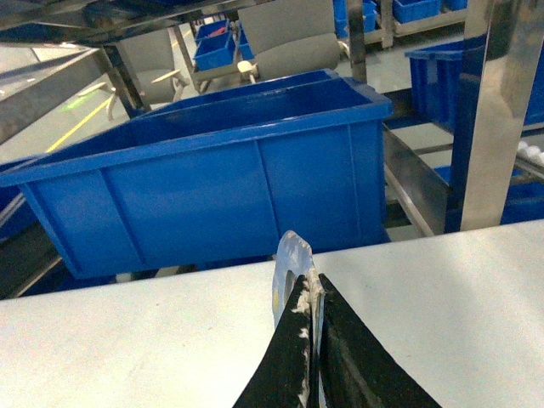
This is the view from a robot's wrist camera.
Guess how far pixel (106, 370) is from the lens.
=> about 30.7 centimeters
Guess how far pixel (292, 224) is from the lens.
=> about 43.2 centimeters
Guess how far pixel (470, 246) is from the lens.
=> about 32.5 centimeters
